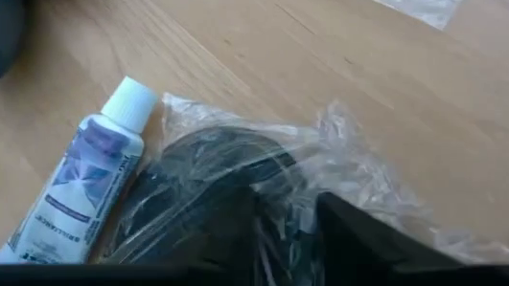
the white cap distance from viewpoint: 12cm
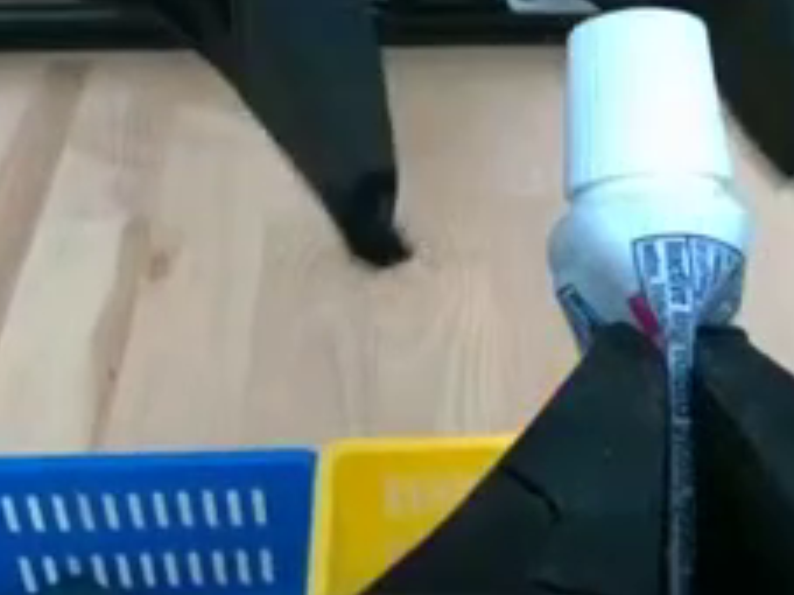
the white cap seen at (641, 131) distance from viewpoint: 11cm
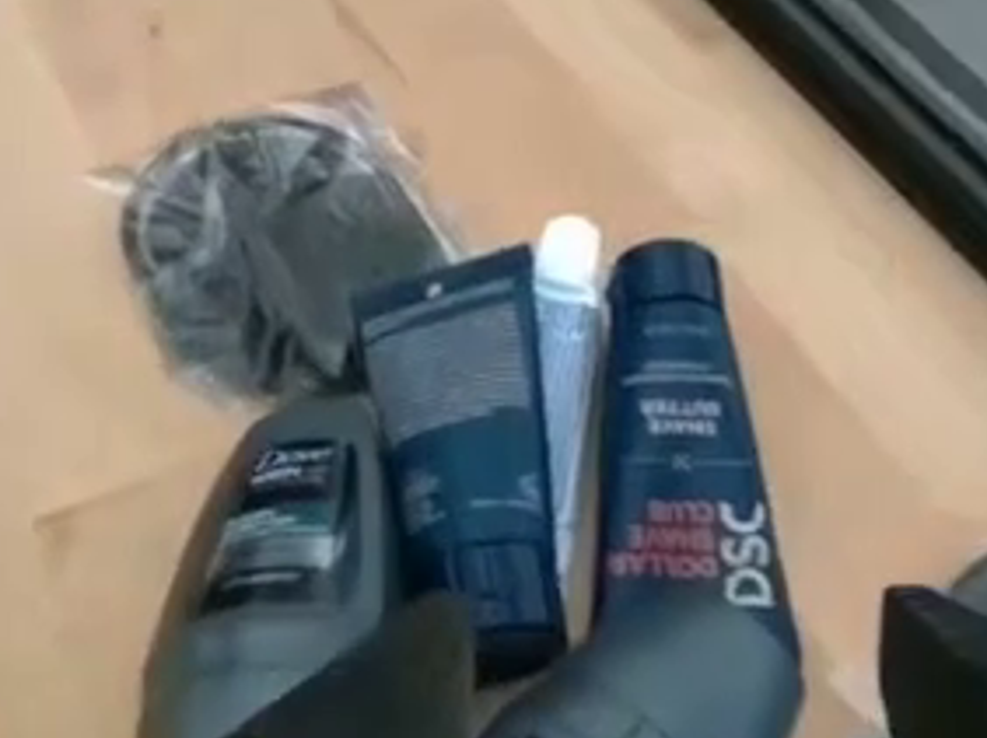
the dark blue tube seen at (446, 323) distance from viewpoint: 26cm
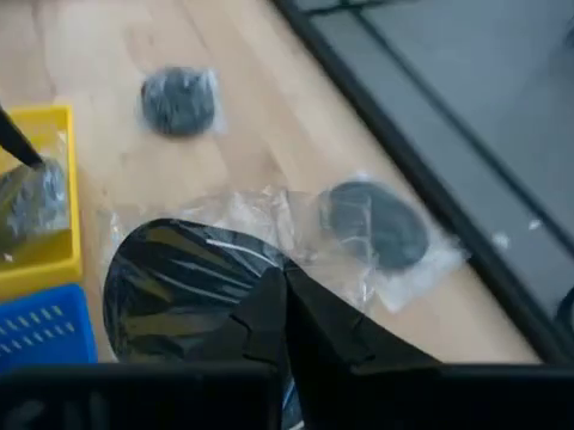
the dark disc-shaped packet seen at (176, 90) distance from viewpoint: 40cm
